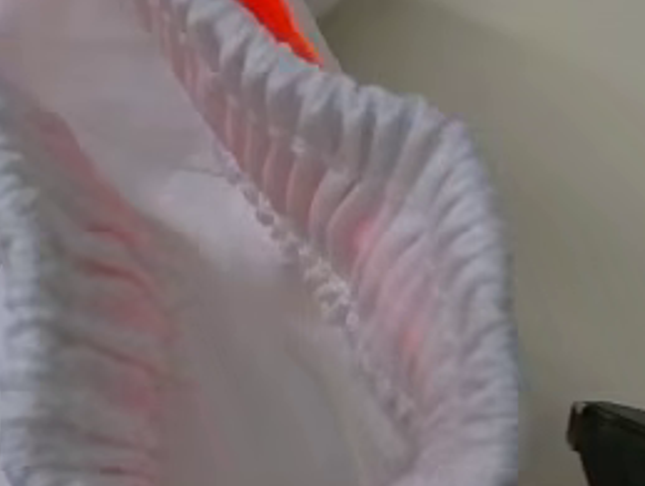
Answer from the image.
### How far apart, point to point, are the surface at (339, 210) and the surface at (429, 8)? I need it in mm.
99 mm

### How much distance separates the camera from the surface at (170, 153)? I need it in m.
0.112 m

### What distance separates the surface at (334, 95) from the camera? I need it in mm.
93 mm

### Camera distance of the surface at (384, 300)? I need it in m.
0.095 m

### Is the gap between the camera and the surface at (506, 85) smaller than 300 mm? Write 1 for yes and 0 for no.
1

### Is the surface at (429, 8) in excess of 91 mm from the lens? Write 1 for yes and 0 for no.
1

